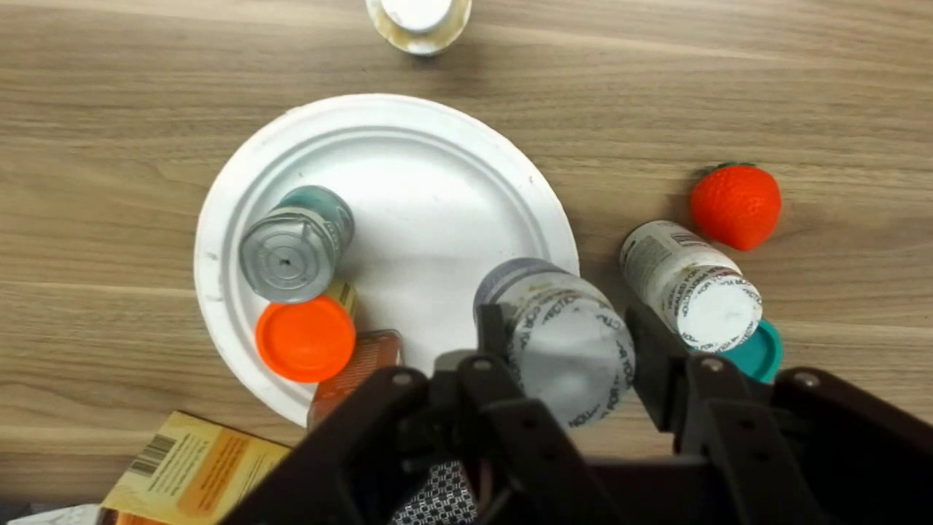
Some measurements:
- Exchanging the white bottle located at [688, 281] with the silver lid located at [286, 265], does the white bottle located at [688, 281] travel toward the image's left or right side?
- Left.
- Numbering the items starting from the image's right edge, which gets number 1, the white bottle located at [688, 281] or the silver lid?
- The white bottle.
